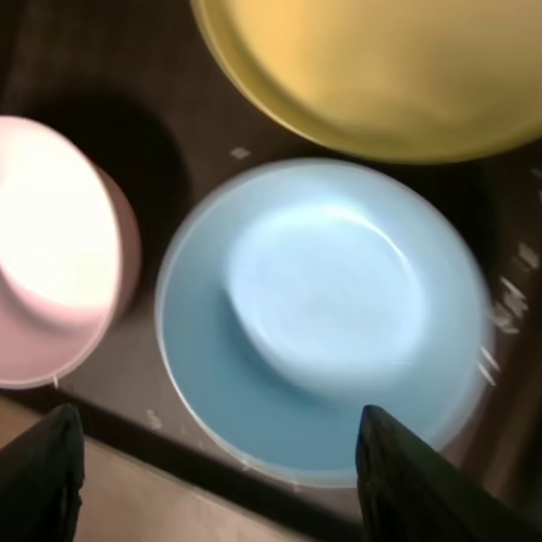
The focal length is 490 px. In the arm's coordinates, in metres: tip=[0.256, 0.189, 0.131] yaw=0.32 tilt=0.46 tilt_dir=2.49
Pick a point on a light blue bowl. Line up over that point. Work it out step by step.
Light blue bowl: pixel (324, 321)
Spot straight below the gripper: (294, 329)
Gap right in the picture ≈ 0.014 m
Gap up in the picture ≈ 0.004 m
Picture right, in the arm's axes = (cos(yaw), sin(yaw)) = (cos(0.32), sin(0.32)) = (0.949, 0.315)
Picture up, in the arm's axes = (-sin(yaw), cos(yaw)) = (-0.315, 0.949)
Move = gap right · picture right + gap up · picture up = 0.014 · (0.949, 0.315) + 0.004 · (-0.315, 0.949) = (0.012, 0.008) m
New position = tip + move = (0.256, 0.189) + (0.012, 0.008) = (0.268, 0.197) m
Distance to move = √(0.012² + 0.008²) = 0.014 m
Lined up to begin with (within 0.02 m)? 0.014 < 0.02, so yes
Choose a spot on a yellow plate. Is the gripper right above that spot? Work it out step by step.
Yellow plate: pixel (404, 80)
Spot straight below the gripper: (294, 329)
Gap right in the picture ≈ 0.046 m
Gap up in the picture ≈ 0.109 m
Picture right, in the arm's axes = (cos(yaw), sin(yaw)) = (cos(0.32), sin(0.32)) = (0.949, 0.315)
Picture up, in the arm's axes = (-sin(yaw), cos(yaw)) = (-0.315, 0.949)
Move = gap right · picture right + gap up · picture up = 0.046 · (0.949, 0.315) + 0.109 · (-0.315, 0.949) = (0.009, 0.118) m
New position = tip + move = (0.256, 0.189) + (0.009, 0.118) = (0.265, 0.307) m
Distance to move = √(0.009² + 0.118²) = 0.118 m
Lined up (within 0.02 m)? 0.118 ≥ 0.02, so no
